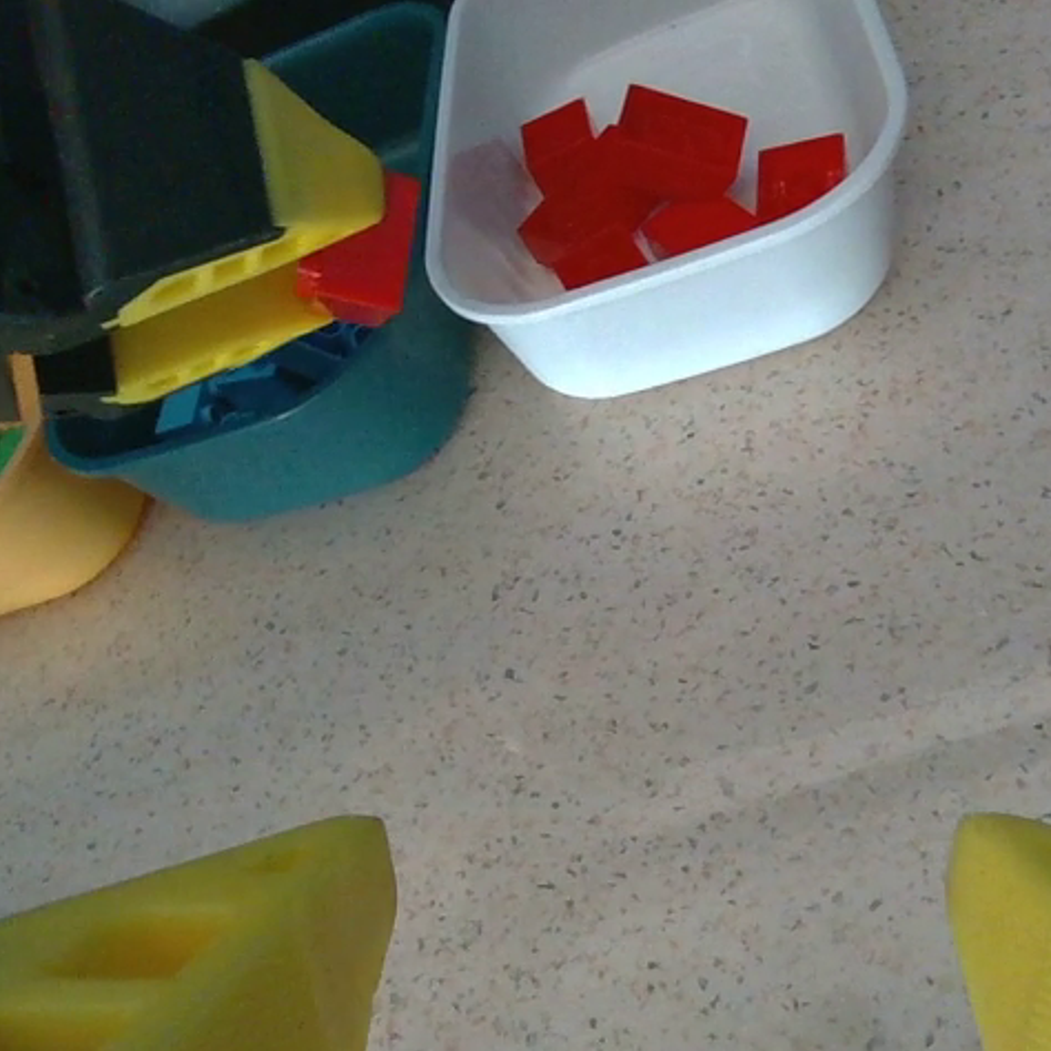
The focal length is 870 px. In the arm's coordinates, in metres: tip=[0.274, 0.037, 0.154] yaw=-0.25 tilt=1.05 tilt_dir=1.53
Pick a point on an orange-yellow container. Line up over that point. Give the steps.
Orange-yellow container: at (43, 528)
Where the gripper would land: (868, 974)
Error right in the image ≈ -0.296 m
Error up in the image ≈ 0.164 m
Image right, in the arm's axes = (cos(yaw), sin(yaw)) = (cos(-0.25), sin(-0.25)) = (0.969, -0.247)
Image up, in the arm's axes = (-sin(yaw), cos(yaw)) = (0.247, 0.969)
Move = error right · image right + error up · image up = -0.296 · (0.969, -0.247) + 0.164 · (0.247, 0.969) = (-0.246, 0.232) m
Target = tip + move = (0.274, 0.037) + (-0.246, 0.232) = (0.028, 0.269) m
Distance to move = √((-0.246)² + 0.232²) = 0.338 m
Lined up to begin with (within 0.02 m)? 0.338 ≥ 0.02, so no
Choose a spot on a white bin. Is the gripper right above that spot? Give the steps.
White bin: at (801, 63)
Where the gripper would land: (868, 974)
Error right in the image ≈ 0.020 m (as if seen from straight overhead; perspective puts the point's pixel left of the landing spot)
Error up in the image ≈ 0.355 m
Image right, in the arm's axes = (cos(yaw), sin(yaw)) = (cos(-0.25), sin(-0.25)) = (0.969, -0.247)
Image up, in the arm's axes = (-sin(yaw), cos(yaw)) = (0.247, 0.969)
Move = error right · image right + error up · image up = 0.020 · (0.969, -0.247) + 0.355 · (0.247, 0.969) = (0.107, 0.339) m
Target = tip + move = (0.274, 0.037) + (0.107, 0.339) = (0.381, 0.376) m
Distance to move = √(0.107² + 0.339²) = 0.355 m
Lined up (within 0.02 m)? 0.355 ≥ 0.02, so no
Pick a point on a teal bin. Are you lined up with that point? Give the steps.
Teal bin: at (369, 426)
Where the gripper would land: (868, 974)
Error right in the image ≈ -0.145 m
Error up in the image ≈ 0.176 m
Image right, in the arm's axes = (cos(yaw), sin(yaw)) = (cos(-0.25), sin(-0.25)) = (0.969, -0.247)
Image up, in the arm's axes = (-sin(yaw), cos(yaw)) = (0.247, 0.969)
Move = error right · image right + error up · image up = -0.145 · (0.969, -0.247) + 0.176 · (0.247, 0.969) = (-0.097, 0.206) m
Target = tip + move = (0.274, 0.037) + (-0.097, 0.206) = (0.177, 0.243) m
Distance to move = √((-0.097)² + 0.206²) = 0.228 m
Lined up (within 0.02 m)? 0.228 ≥ 0.02, so no
